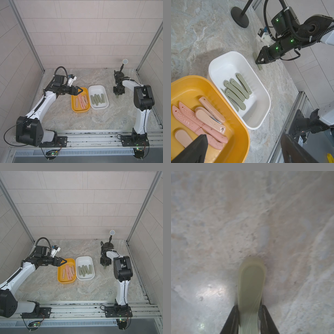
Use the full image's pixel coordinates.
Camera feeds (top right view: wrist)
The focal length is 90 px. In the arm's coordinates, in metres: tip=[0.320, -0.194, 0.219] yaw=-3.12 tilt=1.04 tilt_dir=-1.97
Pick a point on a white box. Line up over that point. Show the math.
White box: pixel (231, 63)
Spot straight below the gripper: (202, 133)
Offset right in the picture ≈ 0.061 m
Offset up in the picture ≈ 0.233 m
Picture right, in the arm's axes = (cos(yaw), sin(yaw)) = (cos(-3.12), sin(-3.12)) = (-1.000, -0.022)
Picture up, in the arm's axes = (-sin(yaw), cos(yaw)) = (0.022, -1.000)
Move = offset right × picture right + offset up × picture up = 0.061 × (-1.000, -0.022) + 0.233 × (0.022, -1.000) = (-0.056, -0.234) m
Goal = tip + move = (0.320, -0.194) + (-0.056, -0.234) = (0.264, -0.428) m
Distance to move = √((-0.056)² + (-0.234)²) = 0.241 m
Lined up before the move (within 0.02 m)? 0.241 ≥ 0.02, so no
